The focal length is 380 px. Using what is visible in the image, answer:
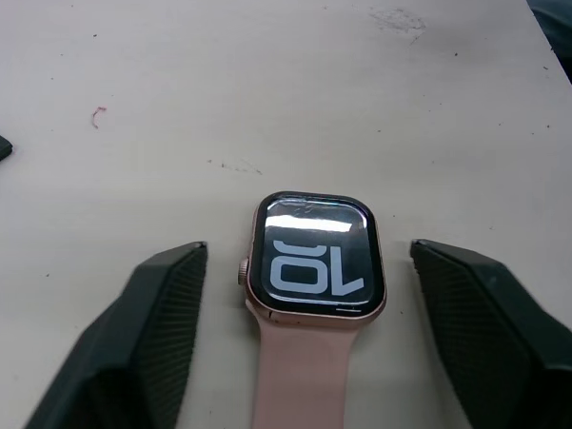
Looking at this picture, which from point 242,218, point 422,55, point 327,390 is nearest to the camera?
point 327,390

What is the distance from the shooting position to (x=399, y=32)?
0.625 feet

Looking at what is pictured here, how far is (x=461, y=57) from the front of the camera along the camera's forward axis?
183 mm

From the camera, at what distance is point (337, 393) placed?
8.9 cm

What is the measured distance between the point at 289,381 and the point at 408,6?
0.20 meters

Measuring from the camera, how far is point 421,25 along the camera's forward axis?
0.20 metres

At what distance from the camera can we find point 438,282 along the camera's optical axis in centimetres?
8.4

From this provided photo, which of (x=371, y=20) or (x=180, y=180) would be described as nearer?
(x=180, y=180)

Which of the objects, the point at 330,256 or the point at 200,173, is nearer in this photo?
the point at 330,256

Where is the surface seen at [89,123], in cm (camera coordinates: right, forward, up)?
(-7.4, 13.9, 3.4)

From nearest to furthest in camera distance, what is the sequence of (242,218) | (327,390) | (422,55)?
1. (327,390)
2. (242,218)
3. (422,55)

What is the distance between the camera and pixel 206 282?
107mm

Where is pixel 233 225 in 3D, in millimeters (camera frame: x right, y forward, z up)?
(-17, 119, -4)

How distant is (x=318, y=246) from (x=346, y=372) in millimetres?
32

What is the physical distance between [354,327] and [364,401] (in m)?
0.02

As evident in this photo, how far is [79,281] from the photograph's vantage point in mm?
104

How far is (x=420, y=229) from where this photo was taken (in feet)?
0.40

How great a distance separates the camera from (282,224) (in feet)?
0.34

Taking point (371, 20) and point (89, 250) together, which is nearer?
point (89, 250)

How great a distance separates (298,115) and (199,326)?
0.294 feet

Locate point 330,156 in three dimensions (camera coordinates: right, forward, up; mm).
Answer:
(16, 138, 21)

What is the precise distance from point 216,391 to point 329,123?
0.341ft
